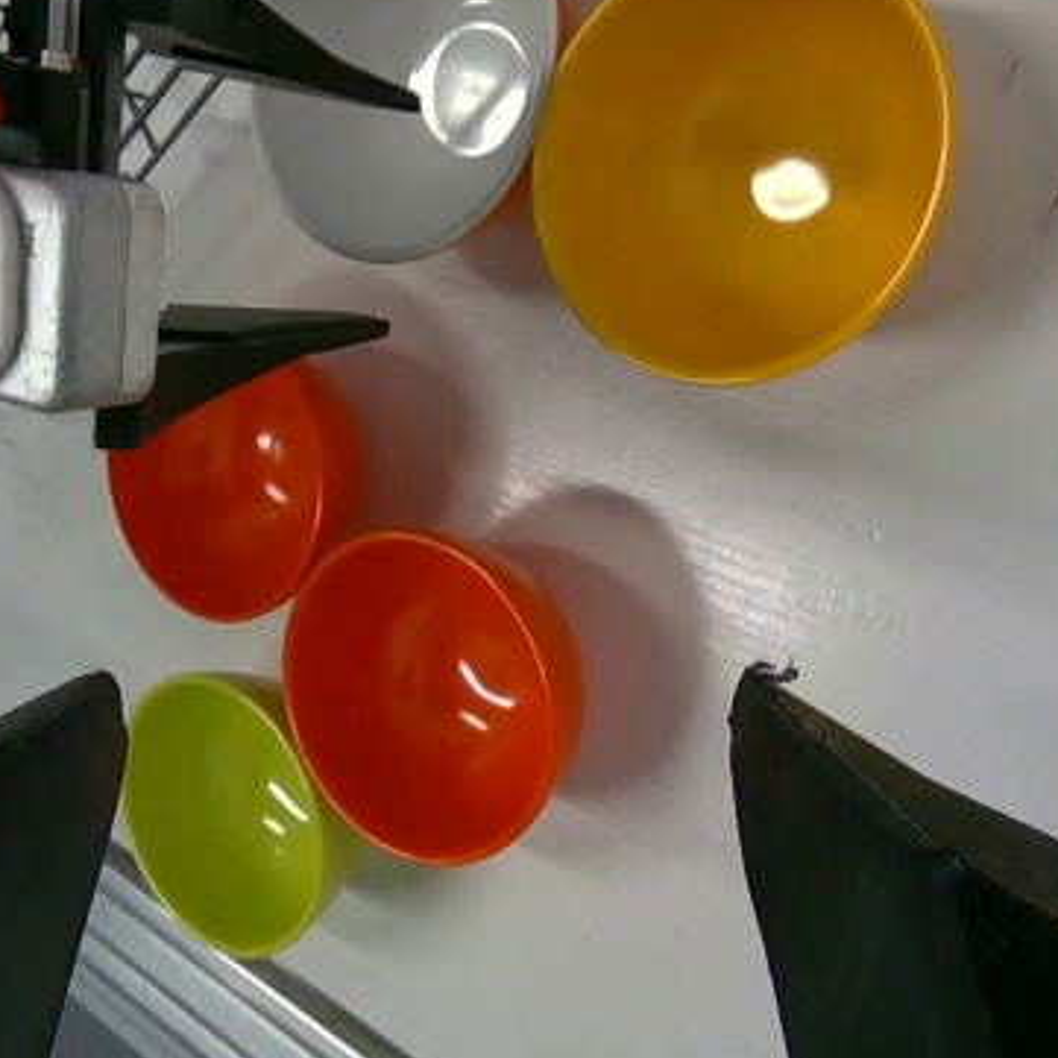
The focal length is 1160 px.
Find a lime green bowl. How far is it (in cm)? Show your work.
Location: (241, 845)
Edge pixels: (162, 683), (291, 942)
Apparent span = sqrt((291 - 162)^2 + (942 - 683)^2) = 289 px
Physical span ≈ 11.1 cm
Depth = focal length * physical span / apparent span = 1160 * 11.1 / 289 = 44.6 cm
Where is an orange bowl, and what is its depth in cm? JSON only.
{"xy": [429, 660], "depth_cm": 40.8}
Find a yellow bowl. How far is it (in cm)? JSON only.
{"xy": [748, 118], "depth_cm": 31.7}
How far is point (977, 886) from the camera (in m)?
0.081
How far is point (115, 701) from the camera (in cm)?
14.9
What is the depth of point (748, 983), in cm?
38.2
